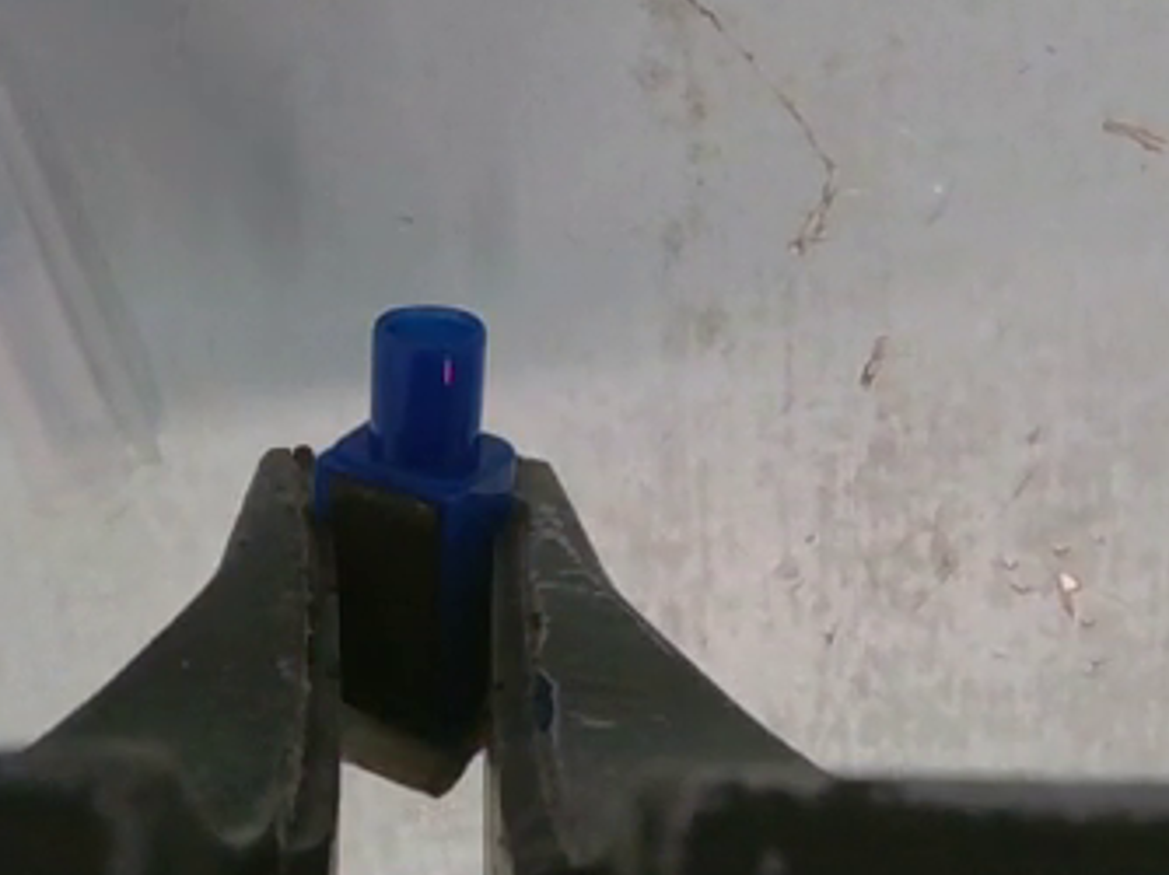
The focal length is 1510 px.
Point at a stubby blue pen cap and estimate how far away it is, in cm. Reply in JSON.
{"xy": [425, 341], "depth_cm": 11.6}
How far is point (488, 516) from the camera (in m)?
0.119
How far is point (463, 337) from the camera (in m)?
0.117
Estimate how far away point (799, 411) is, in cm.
17.2
